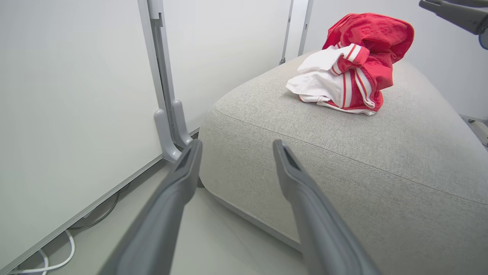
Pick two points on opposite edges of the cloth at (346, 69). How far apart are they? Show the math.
True span: about 18.7 cm
Edge pixels: (329, 107), (372, 13)
Apparent span = sqrt((372 - 329)^2 + (107 - 13)^2) = 103 px
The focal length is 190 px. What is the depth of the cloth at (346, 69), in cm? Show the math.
Depth = focal length * true span / apparent span = 190 * 18.7 / 103 = 34.5 cm
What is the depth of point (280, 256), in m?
0.461
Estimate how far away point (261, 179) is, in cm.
35.4
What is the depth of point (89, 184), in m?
0.458
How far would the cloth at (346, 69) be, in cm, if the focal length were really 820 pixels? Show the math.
Depth = focal length * true span / apparent span = 820 * 18.7 / 103 = 148.9 cm
